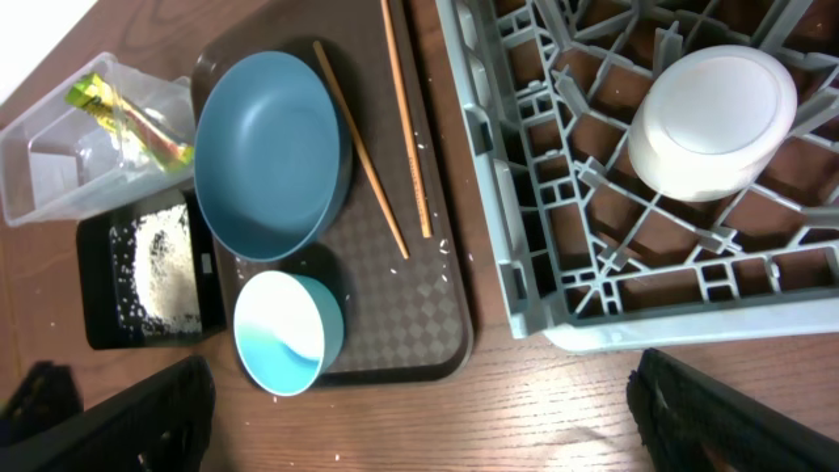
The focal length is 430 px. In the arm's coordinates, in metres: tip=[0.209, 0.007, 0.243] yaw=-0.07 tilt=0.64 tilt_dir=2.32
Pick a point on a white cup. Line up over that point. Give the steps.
White cup: at (715, 116)
Spot straight below the gripper: (577, 279)
Offset right in the picture ~ 0.072 m
Offset up in the picture ~ 0.087 m
Picture right, in the arm's axes = (cos(yaw), sin(yaw)) = (cos(-0.07), sin(-0.07)) = (0.998, -0.070)
Picture up, in the arm's axes = (-sin(yaw), cos(yaw)) = (0.070, 0.998)
Move = offset right * picture right + offset up * picture up = 0.072 * (0.998, -0.070) + 0.087 * (0.070, 0.998) = (0.078, 0.082) m
New position = tip + move = (0.209, 0.007) + (0.078, 0.082) = (0.287, 0.089) m
Length of the move = sqrt(0.078**2 + 0.082**2) = 0.113 m
Lined up before the move (within 0.02 m)? 0.113 >= 0.02, so no
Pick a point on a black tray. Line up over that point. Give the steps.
Black tray: at (400, 295)
Spot straight below the gripper: (577, 279)
Offset right in the picture ~ -0.155 m
Offset up in the picture ~ -0.026 m
Picture right, in the arm's axes = (cos(yaw), sin(yaw)) = (cos(-0.07), sin(-0.07)) = (0.998, -0.070)
Picture up, in the arm's axes = (-sin(yaw), cos(yaw)) = (0.070, 0.998)
Move = offset right * picture right + offset up * picture up = -0.155 * (0.998, -0.070) + (-0.026) * (0.070, 0.998) = (-0.157, -0.015) m
New position = tip + move = (0.209, 0.007) + (-0.157, -0.015) = (0.052, -0.008) m
Length of the move = sqrt((-0.157)**2 + (-0.015)**2) = 0.158 m
Lined up before the move (within 0.02 m)? 0.158 >= 0.02, so no
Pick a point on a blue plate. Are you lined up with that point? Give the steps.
Blue plate: at (272, 139)
Spot straight below the gripper: (577, 279)
Offset right in the picture ~ -0.313 m
Offset up in the picture ~ 0.132 m
Picture right, in the arm's axes = (cos(yaw), sin(yaw)) = (cos(-0.07), sin(-0.07)) = (0.998, -0.070)
Picture up, in the arm's axes = (-sin(yaw), cos(yaw)) = (0.070, 0.998)
Move = offset right * picture right + offset up * picture up = -0.313 * (0.998, -0.070) + 0.132 * (0.070, 0.998) = (-0.303, 0.154) m
New position = tip + move = (0.209, 0.007) + (-0.303, 0.154) = (-0.094, 0.161) m
Length of the move = sqrt((-0.303)**2 + 0.154**2) = 0.340 m
Lined up (within 0.02 m)? 0.340 >= 0.02, so no
